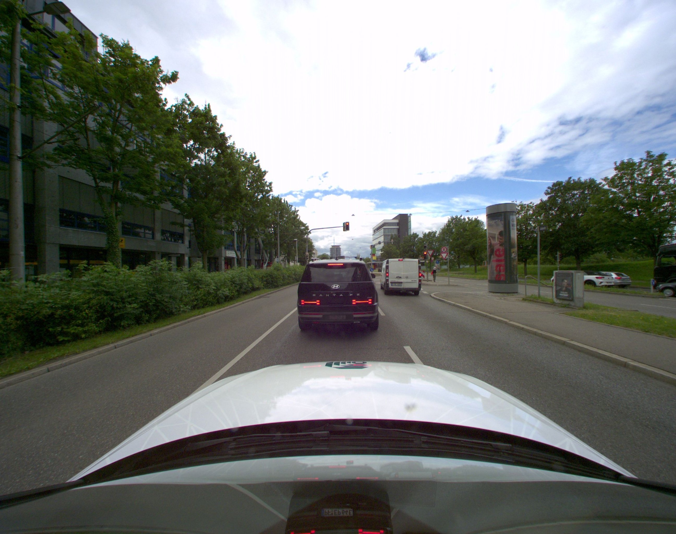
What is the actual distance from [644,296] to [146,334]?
26575mm

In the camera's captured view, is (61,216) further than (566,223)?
No

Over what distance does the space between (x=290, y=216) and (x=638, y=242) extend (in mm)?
44527

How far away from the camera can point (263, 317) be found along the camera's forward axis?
26.6 ft

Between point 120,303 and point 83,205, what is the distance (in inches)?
555

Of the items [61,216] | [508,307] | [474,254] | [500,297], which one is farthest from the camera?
[474,254]

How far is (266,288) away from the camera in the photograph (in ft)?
57.5

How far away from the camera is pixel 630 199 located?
21177 millimetres

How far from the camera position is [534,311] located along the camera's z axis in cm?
762

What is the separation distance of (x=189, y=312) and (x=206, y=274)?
2.53 meters

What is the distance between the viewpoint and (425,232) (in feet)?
198

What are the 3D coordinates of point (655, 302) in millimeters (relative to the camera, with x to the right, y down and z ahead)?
(18033, 2112, 14586)

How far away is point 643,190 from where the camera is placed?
21.2m

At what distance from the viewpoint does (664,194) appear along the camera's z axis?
20438mm

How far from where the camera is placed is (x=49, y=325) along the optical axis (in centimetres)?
507

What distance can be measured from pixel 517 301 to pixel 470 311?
3.17m

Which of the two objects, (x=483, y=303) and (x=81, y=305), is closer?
(x=81, y=305)

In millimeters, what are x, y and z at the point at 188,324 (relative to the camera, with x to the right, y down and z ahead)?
(-4671, 1756, 7642)

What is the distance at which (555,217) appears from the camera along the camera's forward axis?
32573 mm

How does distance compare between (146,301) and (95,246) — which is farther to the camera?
(95,246)

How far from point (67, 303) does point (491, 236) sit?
16634 mm

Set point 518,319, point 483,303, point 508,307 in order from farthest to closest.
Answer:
1. point 483,303
2. point 508,307
3. point 518,319

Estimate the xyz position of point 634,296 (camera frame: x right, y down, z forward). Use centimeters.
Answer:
(1905, 202, 1654)
